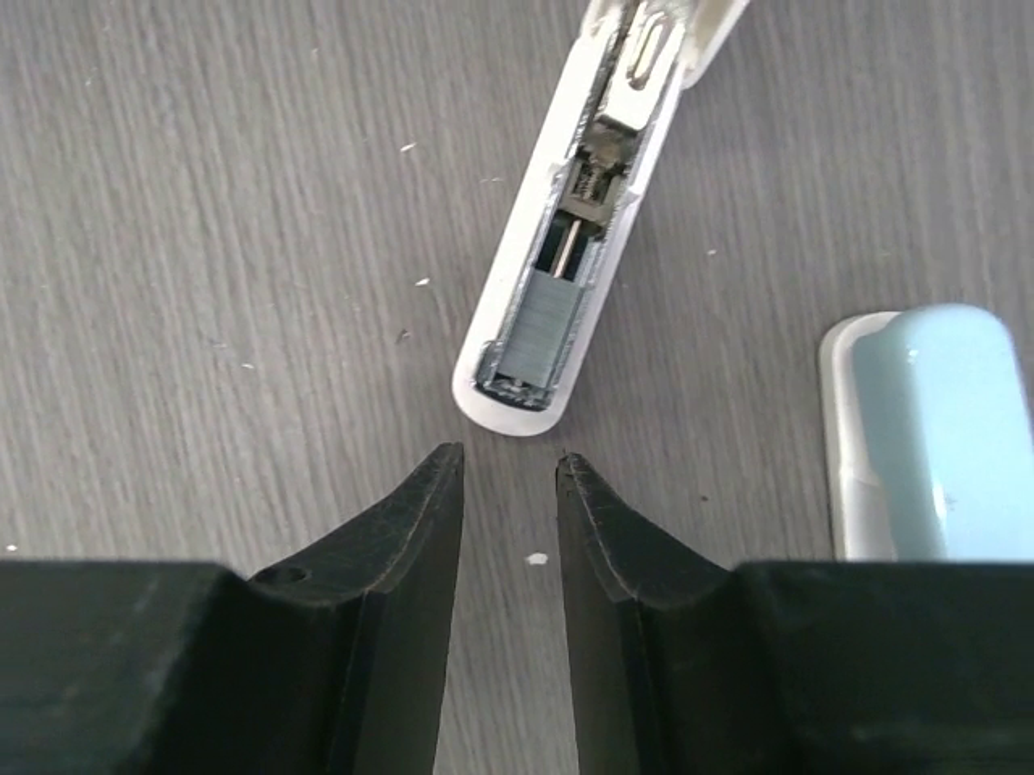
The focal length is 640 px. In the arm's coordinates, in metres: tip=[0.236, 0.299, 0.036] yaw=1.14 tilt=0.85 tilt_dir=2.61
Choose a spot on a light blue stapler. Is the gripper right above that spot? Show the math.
Light blue stapler: pixel (929, 427)
Going straight down, the gripper lands at: (500, 452)
Gap right in the image: about 0.090 m
Gap up in the image: about 0.010 m
Image right, in the arm's axes = (cos(yaw), sin(yaw)) = (cos(1.14), sin(1.14)) = (0.418, 0.909)
Image up, in the arm's axes = (-sin(yaw), cos(yaw)) = (-0.909, 0.418)
Move = gap right * image right + gap up * image up = 0.090 * (0.418, 0.909) + 0.010 * (-0.909, 0.418) = (0.029, 0.086) m
Goal = tip + move = (0.236, 0.299) + (0.029, 0.086) = (0.265, 0.385) m
Distance to move = sqrt(0.029^2 + 0.086^2) = 0.091 m
Lined up (within 0.02 m)? 0.091 >= 0.02, so no
